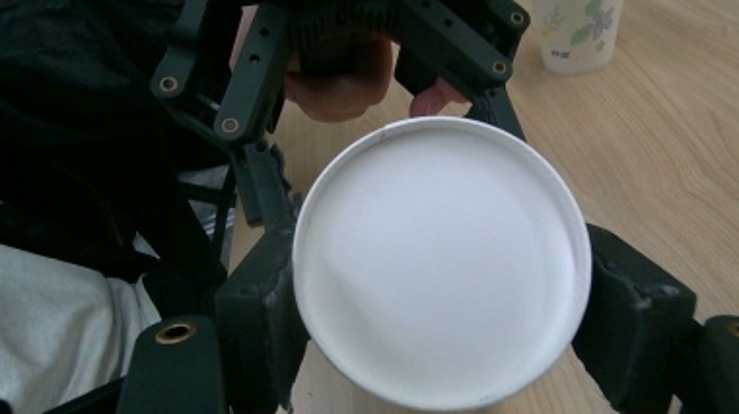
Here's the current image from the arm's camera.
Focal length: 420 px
Query: Do you know how wide the paper cup seen at (x=442, y=259) is?
Result: 5.5 centimeters
